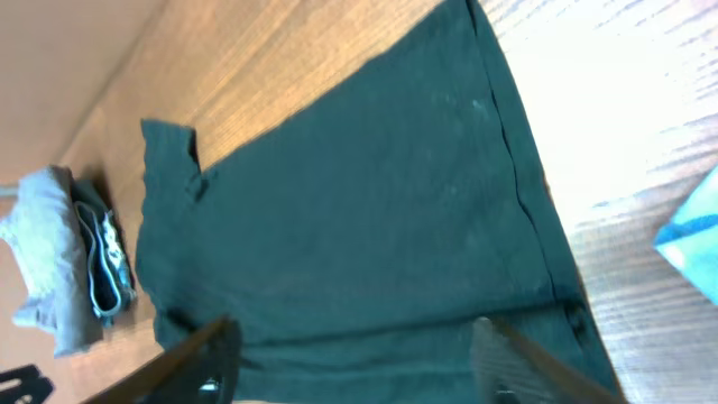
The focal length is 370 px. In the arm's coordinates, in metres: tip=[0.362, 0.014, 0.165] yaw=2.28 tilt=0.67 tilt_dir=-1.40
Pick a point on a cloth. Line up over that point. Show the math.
Cloth: pixel (365, 233)
Spot straight below the gripper: (508, 231)
Offset right in the image ≈ -0.114 m
Offset up in the image ≈ -0.014 m
Image right, in the arm's axes = (cos(yaw), sin(yaw)) = (cos(2.28), sin(2.28)) = (-0.651, 0.759)
Image up, in the arm's axes = (-sin(yaw), cos(yaw)) = (-0.759, -0.651)
Move = offset right * image right + offset up * image up = -0.114 * (-0.651, 0.759) + (-0.014) * (-0.759, -0.651) = (0.085, -0.077) m
New position = tip + move = (0.362, 0.014) + (0.085, -0.077) = (0.447, -0.063) m
Length of the move = sqrt(0.085^2 + (-0.077)^2) = 0.115 m
Lined up before the move (within 0.02 m)? 0.115 >= 0.02, so no
